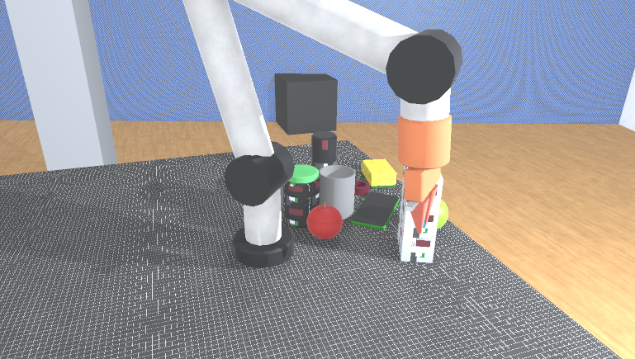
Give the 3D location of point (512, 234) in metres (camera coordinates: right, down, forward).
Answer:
(0.930, 0.264, 2.097)

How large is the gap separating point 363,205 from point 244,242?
1.034ft

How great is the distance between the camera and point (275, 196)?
776 millimetres

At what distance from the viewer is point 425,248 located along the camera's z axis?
2.635 ft

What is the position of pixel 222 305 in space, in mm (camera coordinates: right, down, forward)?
(-151, 201, 702)

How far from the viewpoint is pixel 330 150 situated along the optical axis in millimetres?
1109

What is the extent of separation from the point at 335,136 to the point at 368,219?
0.858ft

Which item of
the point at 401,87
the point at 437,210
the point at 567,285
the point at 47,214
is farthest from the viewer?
the point at 567,285

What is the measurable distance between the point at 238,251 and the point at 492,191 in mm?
2089

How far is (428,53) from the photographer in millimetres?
548

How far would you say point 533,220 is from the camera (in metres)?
2.226

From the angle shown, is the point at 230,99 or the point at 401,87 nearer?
the point at 401,87

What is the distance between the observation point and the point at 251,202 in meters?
0.751

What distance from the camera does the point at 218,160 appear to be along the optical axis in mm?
1283

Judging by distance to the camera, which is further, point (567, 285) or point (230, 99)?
point (567, 285)

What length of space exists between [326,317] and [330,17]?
441mm

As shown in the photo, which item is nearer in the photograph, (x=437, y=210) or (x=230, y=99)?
(x=230, y=99)

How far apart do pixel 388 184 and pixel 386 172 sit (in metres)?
0.031

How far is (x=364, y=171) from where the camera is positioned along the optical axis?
116.4 cm

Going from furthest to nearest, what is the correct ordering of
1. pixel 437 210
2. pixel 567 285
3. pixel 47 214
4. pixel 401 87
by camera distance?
pixel 567 285 → pixel 47 214 → pixel 437 210 → pixel 401 87

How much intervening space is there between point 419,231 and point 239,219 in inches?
16.89

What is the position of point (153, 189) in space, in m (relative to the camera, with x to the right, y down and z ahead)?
(-0.410, 0.025, 1.098)

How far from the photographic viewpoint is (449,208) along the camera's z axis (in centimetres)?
234.3
